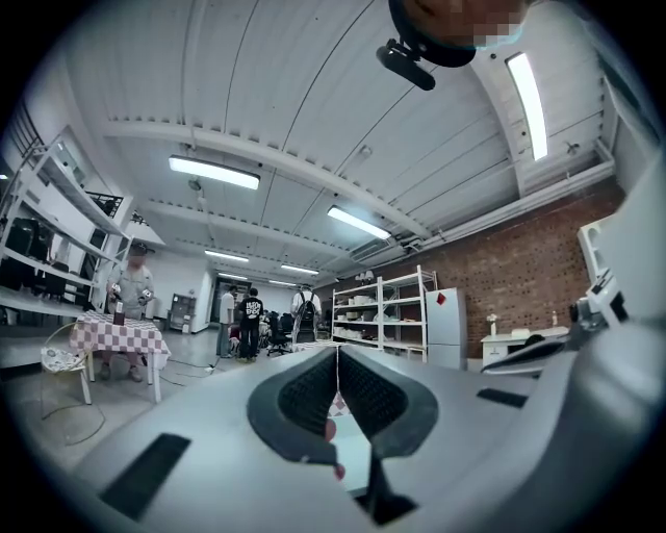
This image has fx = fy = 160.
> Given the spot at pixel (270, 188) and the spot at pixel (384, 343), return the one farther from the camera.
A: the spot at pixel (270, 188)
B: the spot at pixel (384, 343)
B
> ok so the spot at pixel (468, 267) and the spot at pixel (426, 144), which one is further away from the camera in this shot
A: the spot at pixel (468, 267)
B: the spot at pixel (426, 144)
A
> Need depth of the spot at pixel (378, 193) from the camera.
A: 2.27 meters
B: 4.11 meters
A
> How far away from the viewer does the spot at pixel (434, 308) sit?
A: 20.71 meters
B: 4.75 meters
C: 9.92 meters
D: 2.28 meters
D
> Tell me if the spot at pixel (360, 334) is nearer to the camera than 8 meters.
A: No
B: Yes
B
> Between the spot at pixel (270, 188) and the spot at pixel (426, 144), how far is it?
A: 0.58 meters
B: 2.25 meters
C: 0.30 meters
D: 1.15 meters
B
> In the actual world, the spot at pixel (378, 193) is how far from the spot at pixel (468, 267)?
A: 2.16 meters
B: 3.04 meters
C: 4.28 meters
A
